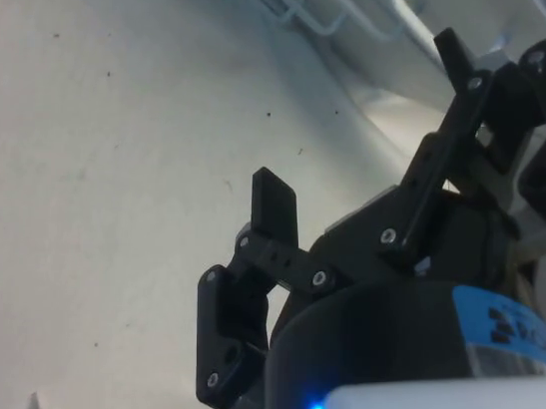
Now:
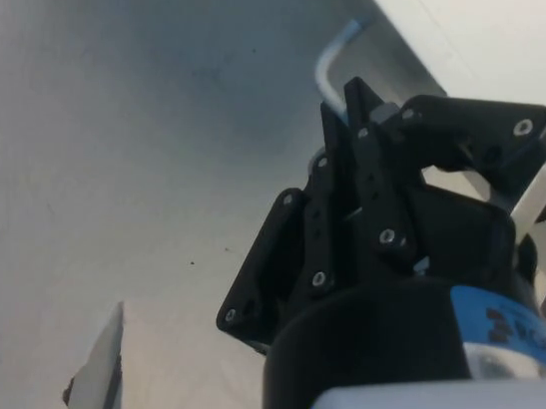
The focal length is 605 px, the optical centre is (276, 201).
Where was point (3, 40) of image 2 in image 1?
out of view
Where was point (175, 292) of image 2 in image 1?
[85, 372]
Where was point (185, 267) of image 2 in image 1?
[90, 349]
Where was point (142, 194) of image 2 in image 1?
[33, 295]
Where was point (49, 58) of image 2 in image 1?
out of view
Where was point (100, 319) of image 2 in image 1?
out of view
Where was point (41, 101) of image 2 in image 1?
out of view
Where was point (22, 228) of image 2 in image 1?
out of view
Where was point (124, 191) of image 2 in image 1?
[14, 296]
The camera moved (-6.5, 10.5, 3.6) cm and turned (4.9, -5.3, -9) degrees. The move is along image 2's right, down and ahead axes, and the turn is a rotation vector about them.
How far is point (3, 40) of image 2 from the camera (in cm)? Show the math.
Match in image 1: out of view, so can't triangulate
Depth: about 45.1 cm
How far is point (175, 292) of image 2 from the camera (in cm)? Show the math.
Match in image 1: (85, 372)
Lens distortion: small
With the camera's turn undone = (85, 372) rotated by (-4.9, 5.3, 9) degrees = (113, 396)
Shift in y = 396 - 292 = 104 px
Pixels from centre = 396 - 201 = 195 px
Depth = (focal length * move down - pixels from centre * move ahead) / shift = (605 * 10.5 - 195 * 3.6) / 104 = (6352.5 - 702) / 104 = 5650.5 / 104 = 54.3 cm
